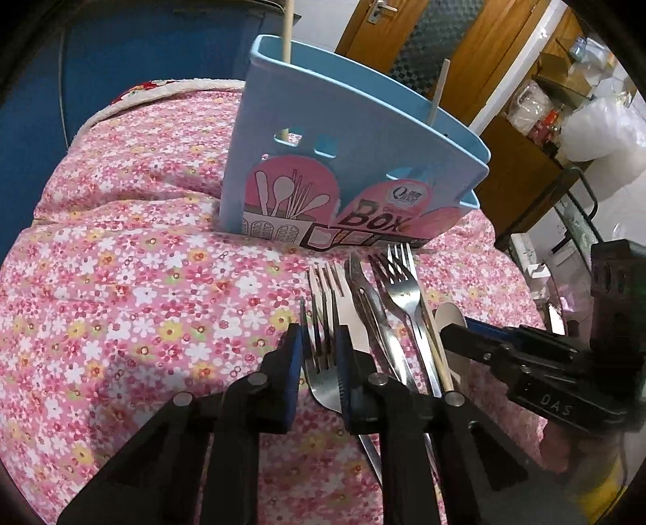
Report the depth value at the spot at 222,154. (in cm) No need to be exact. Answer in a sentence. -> The z-distance from the camera to the spot at 222,154 is 19 cm.
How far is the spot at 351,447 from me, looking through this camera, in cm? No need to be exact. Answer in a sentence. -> The estimated depth of the spot at 351,447 from the camera is 10 cm.
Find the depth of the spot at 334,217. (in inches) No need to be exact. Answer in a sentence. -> In this image, the depth of the spot at 334,217 is roughly 6 in.
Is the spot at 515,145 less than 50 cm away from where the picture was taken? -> No
